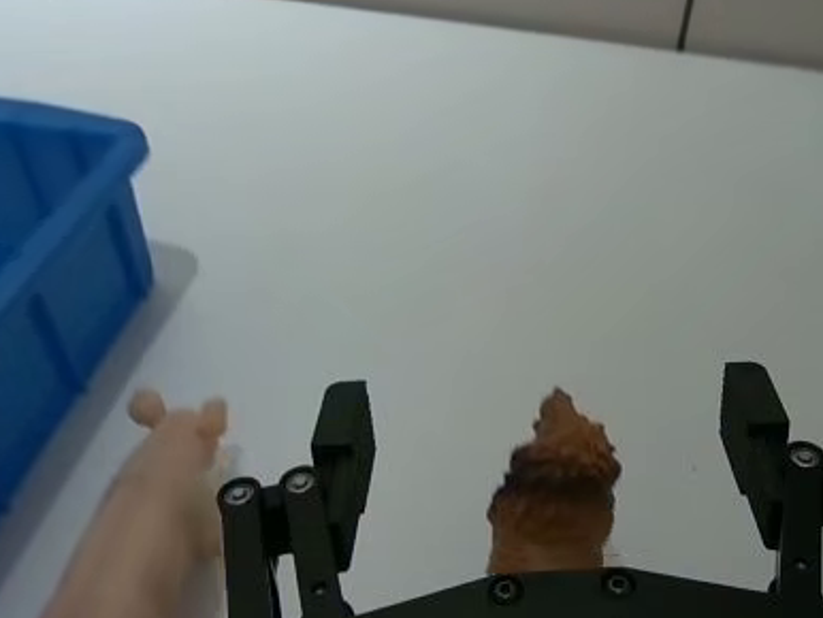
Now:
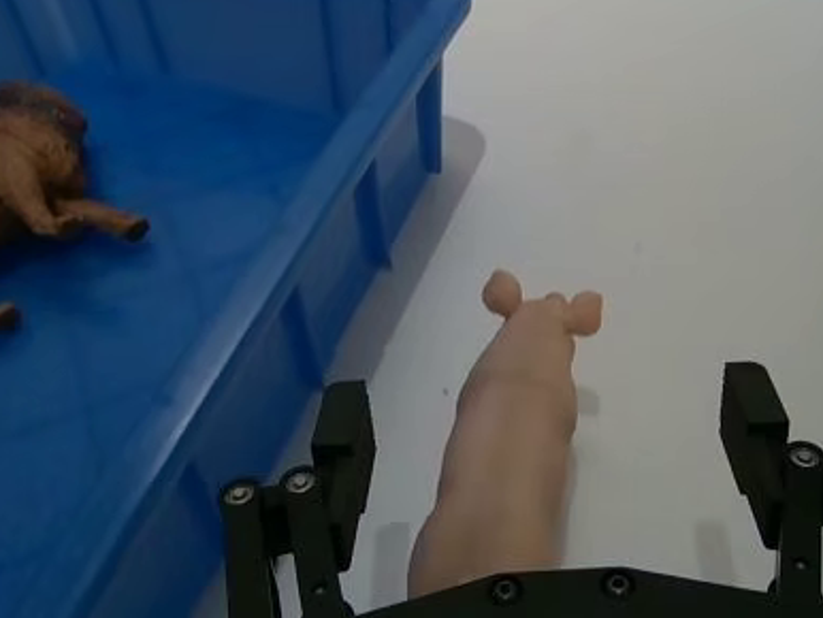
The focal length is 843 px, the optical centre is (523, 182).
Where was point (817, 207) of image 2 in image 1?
[492, 294]
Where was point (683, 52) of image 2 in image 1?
[394, 163]
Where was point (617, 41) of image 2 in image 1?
[335, 158]
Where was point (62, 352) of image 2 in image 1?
out of view
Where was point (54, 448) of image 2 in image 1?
out of view
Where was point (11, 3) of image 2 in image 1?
out of view
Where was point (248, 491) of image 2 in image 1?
on the gripper
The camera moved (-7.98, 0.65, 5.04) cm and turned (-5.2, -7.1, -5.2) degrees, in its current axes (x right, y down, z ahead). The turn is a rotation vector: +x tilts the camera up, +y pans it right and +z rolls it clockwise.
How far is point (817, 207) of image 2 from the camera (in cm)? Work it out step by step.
Match in image 1: (492, 294)
Lens distortion: small
Without the rotation = (492, 294) rotated by (5.2, 7.1, 5.2) degrees = (590, 219)
Parallax in x = 590 − 817 = -227 px
Pixels from centre = 590 − 523 = 67 px
Depth = (focal length × move right − pixels from centre × move ahead) ÷ parallax = (843 × (-7.98) − 67 × 5.04) ÷ (-227) = (-6727.14 − 337.68) ÷ (-227) = -7064.82 ÷ (-227) = 31.1 cm
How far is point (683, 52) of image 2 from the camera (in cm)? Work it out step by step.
Match in image 1: (394, 163)
Lens distortion: small
Without the rotation = (394, 163) rotated by (5.2, 7.1, 5.2) degrees = (505, 80)
Parallax in x = 505 − 683 = -178 px
Pixels from centre = 505 − 523 = -18 px
Depth = (focal length × move right − pixels from centre × move ahead) ÷ parallax = (843 × (-7.98) − (-18) × 5.04) ÷ (-178) = (-6727.14 − (-90.72)) ÷ (-178) = -6636.42 ÷ (-178) = 37.3 cm
